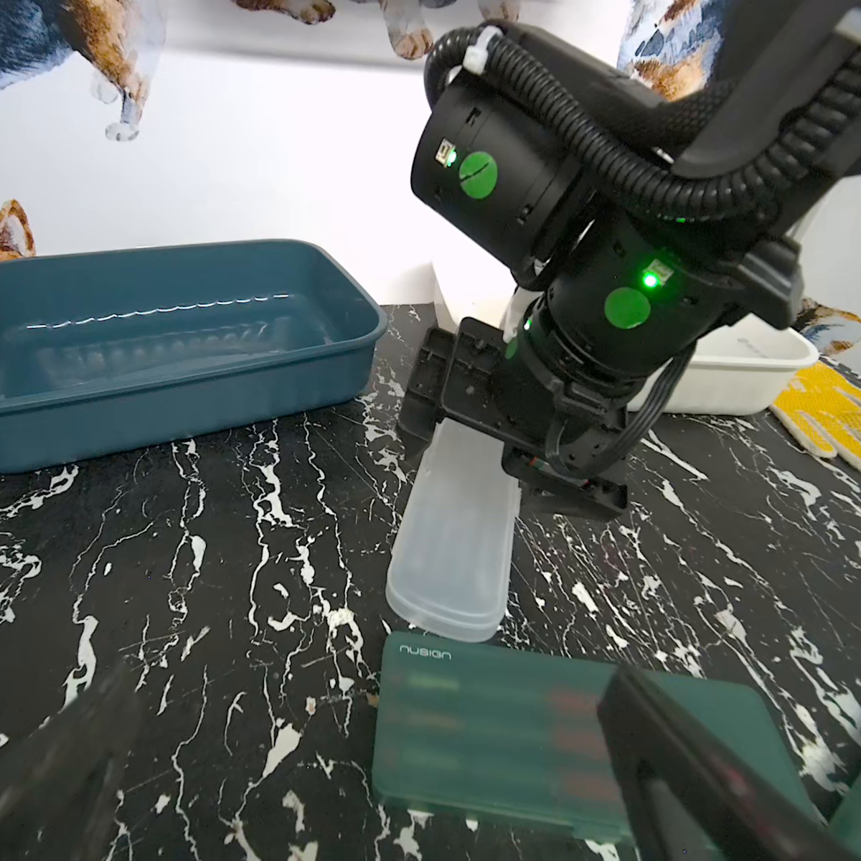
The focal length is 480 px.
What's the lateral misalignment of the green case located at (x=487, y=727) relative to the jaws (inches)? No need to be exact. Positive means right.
+2
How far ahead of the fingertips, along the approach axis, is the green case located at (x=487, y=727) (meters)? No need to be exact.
0.08
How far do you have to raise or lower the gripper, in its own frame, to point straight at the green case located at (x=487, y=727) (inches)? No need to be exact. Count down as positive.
+6
